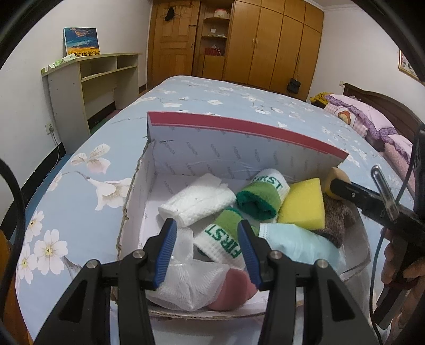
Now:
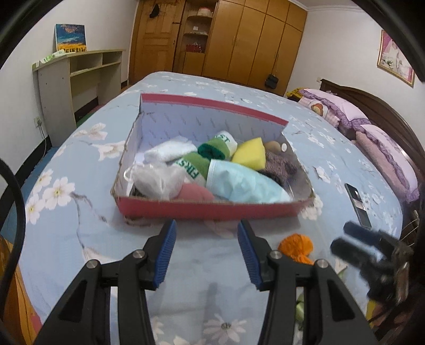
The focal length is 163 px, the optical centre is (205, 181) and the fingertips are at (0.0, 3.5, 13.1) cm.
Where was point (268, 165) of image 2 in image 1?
[327, 221]
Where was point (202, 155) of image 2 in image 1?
[244, 210]
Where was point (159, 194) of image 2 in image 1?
[187, 311]
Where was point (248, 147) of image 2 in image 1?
[304, 195]
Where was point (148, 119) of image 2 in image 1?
[163, 149]
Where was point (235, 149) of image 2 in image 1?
[286, 196]
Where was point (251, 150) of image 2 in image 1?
[308, 201]
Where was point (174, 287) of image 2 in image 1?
out of view
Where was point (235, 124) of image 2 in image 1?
[287, 156]
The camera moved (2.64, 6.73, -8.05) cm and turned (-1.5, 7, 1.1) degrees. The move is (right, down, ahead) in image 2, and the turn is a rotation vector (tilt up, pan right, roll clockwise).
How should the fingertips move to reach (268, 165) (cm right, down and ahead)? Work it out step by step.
Match in image 1: (327, 221)
Lens distortion: too large to triangulate
Depth ≈ 25.3 cm
Right of the camera ≈ 10.4 cm
Down from the camera ≈ -2.6 cm
Offset = (right, down, depth) − fingertips = (10.4, -2.6, 25.3) − (0.0, 3.5, 13.1) = (10.4, -6.1, 12.2) cm
Would closing now pinch that exact spot? no
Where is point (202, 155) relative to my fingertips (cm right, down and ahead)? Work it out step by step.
Match in image 1: (244, 210)
Lens distortion: small
Without the rotation = (244, 210) rotated by (1.5, -7, -1.1) degrees = (224, 204)
Disparity in y = 204 − 155 = 49 px
Pixels from centre = 204 − 181 = 23 px
Depth = (focal length × move down − pixels from centre × move ahead) / disparity = (163 × 6.73 − 23 × (-8.05)) / 49 = (1096.99 − (-185.15)) / 49 = 1282.14 / 49 = 26.2 cm
Right of the camera = (x − centre x) × depth / focal length = (202 − 205) × 26.2 / 163 = -0.5 cm
Down from the camera = (y − centre y) × depth / focal length = (155 − 181) × 26.2 / 163 = -4.2 cm
Offset = (right, down, depth) − fingertips = (-0.5, -4.2, 26.2) − (0.0, 3.5, 13.1) = (-0.5, -7.7, 13.1) cm
Would closing now pinch that exact spot? no
